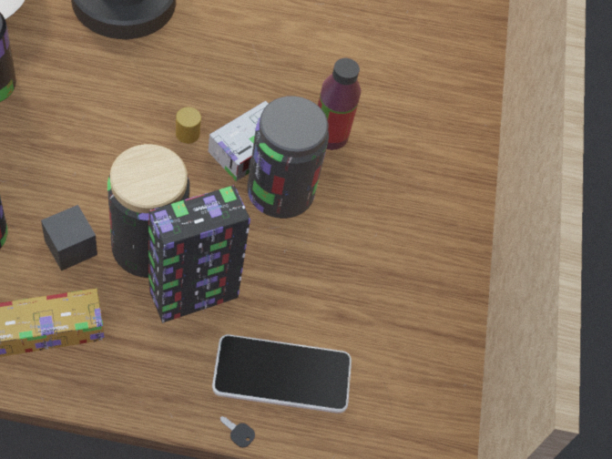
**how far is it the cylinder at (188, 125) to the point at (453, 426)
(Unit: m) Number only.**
0.47

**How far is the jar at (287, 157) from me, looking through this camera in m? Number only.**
1.13

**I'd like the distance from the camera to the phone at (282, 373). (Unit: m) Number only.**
1.12

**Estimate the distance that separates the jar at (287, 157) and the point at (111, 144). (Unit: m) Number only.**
0.26

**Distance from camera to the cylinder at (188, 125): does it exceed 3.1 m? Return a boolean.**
False

